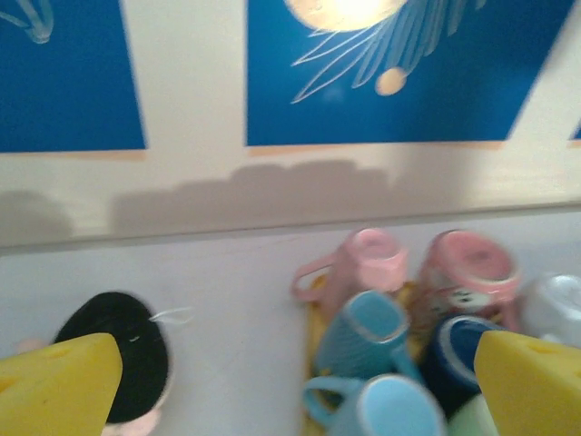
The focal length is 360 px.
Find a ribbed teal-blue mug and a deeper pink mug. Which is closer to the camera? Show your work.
Ribbed teal-blue mug: at (363, 336), depth ≈ 28.7 cm
Deeper pink mug: at (467, 272), depth ≈ 33.1 cm
Compare the depths: 28.7 < 33.1
Closer: ribbed teal-blue mug
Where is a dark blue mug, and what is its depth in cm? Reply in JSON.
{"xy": [454, 350], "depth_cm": 30.2}
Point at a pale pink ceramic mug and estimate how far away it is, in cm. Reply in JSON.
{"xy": [368, 268], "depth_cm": 34.2}
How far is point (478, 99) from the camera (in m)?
0.507
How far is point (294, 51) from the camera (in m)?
0.418
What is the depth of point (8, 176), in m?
0.437
